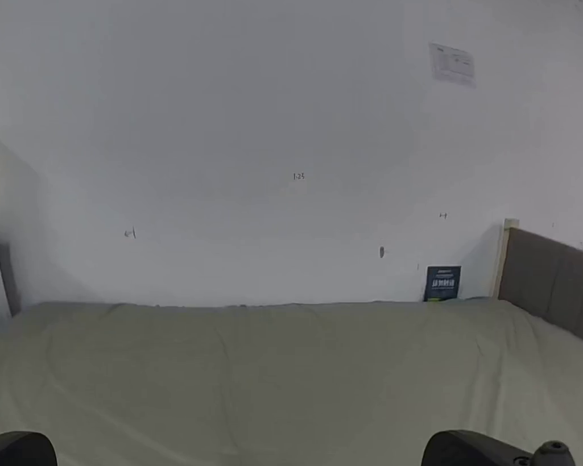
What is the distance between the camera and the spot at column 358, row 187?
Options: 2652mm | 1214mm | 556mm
1214mm

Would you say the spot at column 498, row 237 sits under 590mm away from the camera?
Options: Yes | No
No

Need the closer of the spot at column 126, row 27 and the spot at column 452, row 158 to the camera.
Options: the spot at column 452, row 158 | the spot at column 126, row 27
the spot at column 126, row 27

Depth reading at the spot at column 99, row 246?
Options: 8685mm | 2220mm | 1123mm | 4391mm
1123mm

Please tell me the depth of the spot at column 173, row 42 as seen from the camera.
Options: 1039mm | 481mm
1039mm

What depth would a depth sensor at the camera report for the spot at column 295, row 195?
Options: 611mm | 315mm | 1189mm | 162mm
1189mm

